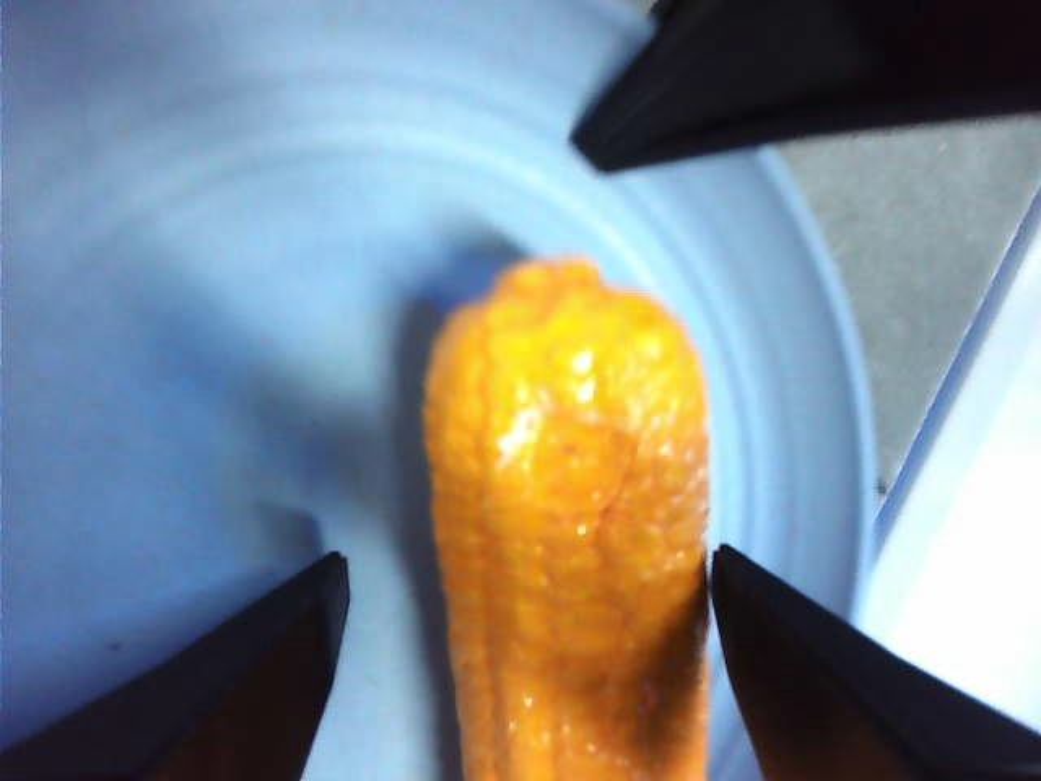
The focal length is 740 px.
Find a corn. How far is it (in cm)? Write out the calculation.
Location: (565, 410)
Endpoints: (435, 519), (705, 519)
Apparent size = 705 - 435 = 270 px
True size ≈ 4.5 cm
Distance from the camera = focal length × true size / apparent size = 740 × 4.5 / 270 = 12.3 cm
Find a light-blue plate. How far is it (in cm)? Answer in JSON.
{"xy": [254, 191], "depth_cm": 15.5}
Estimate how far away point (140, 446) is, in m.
0.151
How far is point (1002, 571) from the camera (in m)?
0.300
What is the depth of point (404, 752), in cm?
16.5
